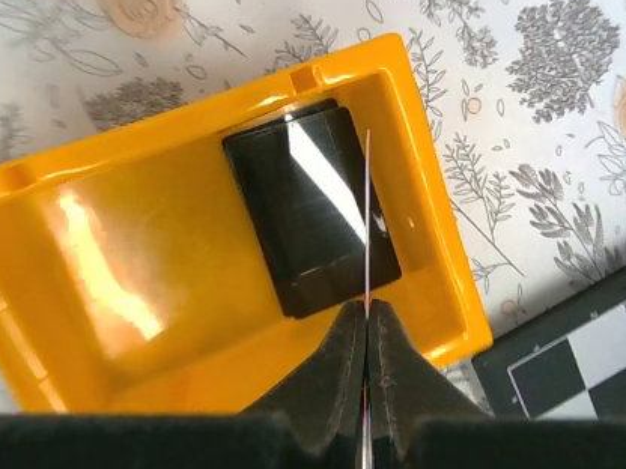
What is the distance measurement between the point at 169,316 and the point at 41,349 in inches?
2.24

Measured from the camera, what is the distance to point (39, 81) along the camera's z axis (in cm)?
24.6

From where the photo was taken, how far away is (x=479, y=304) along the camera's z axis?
21.4cm

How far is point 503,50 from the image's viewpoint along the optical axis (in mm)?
273

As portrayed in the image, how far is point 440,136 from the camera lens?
0.277 metres

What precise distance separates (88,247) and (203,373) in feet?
0.241

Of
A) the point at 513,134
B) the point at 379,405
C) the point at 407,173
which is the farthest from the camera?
the point at 513,134

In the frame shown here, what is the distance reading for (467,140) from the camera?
0.919 feet

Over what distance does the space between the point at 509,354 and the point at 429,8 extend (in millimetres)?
171

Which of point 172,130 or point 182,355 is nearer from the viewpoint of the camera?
point 172,130

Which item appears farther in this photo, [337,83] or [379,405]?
[337,83]

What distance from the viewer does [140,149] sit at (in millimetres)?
183

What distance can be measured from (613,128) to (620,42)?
0.140 ft

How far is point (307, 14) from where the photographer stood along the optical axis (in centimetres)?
25.6

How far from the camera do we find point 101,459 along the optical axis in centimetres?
3.4

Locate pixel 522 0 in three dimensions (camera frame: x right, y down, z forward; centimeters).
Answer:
(9.9, -11.0, 26.9)

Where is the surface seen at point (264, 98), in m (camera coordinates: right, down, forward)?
(-0.015, -0.042, 0.184)

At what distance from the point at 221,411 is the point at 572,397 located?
18.4 cm

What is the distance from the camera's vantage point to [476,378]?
31.1 cm

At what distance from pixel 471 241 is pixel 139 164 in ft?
0.526

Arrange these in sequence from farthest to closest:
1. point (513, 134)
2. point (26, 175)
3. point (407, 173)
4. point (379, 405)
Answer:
point (513, 134) > point (407, 173) > point (26, 175) > point (379, 405)

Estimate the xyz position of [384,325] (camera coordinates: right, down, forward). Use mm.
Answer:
(15, 19, 123)
